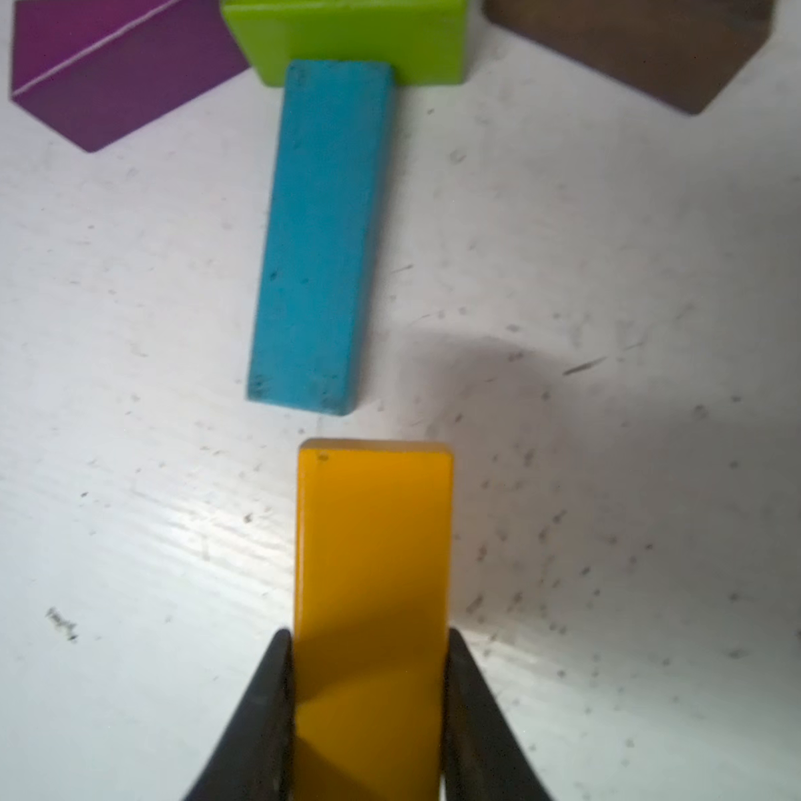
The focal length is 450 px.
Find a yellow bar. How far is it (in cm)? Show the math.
Location: (372, 571)
Opposite edges: (295, 619), (446, 624)
Apparent size = √((446 − 295)² + (624 − 619)²) = 151 px
True size ≈ 2.8 cm
Distance = focal length × true size / apparent size = 450 × 2.8 / 151 = 8.3 cm
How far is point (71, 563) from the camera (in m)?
0.154
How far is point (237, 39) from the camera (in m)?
0.123
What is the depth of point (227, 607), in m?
0.144
